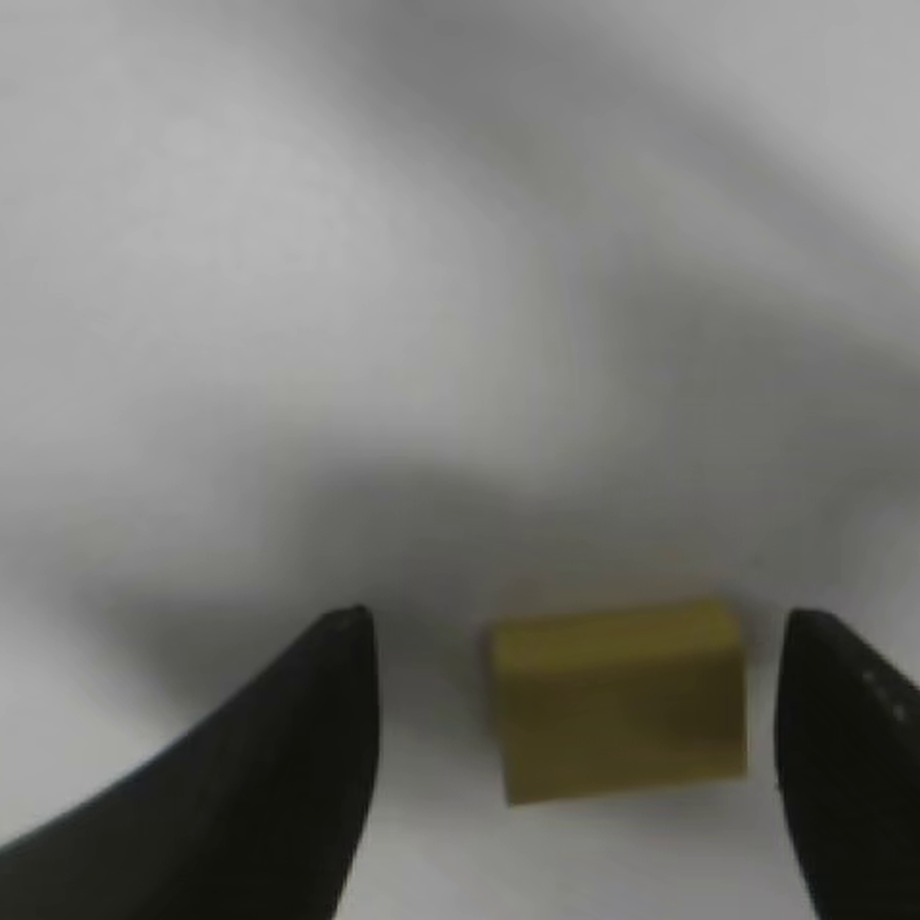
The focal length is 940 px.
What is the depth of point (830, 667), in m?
0.100
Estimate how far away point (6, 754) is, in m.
0.124
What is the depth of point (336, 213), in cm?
10.8
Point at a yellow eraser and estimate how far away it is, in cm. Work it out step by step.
Position in the image: (618, 700)
Opposite edges: (498, 714), (744, 688)
Apparent span = √((744 − 498)² + (714 − 688)²) = 247 px
Real span ≈ 3.1 cm
Distance = focal length × real span ÷ apparent span = 940 × 3.1 ÷ 247 = 11.8 cm
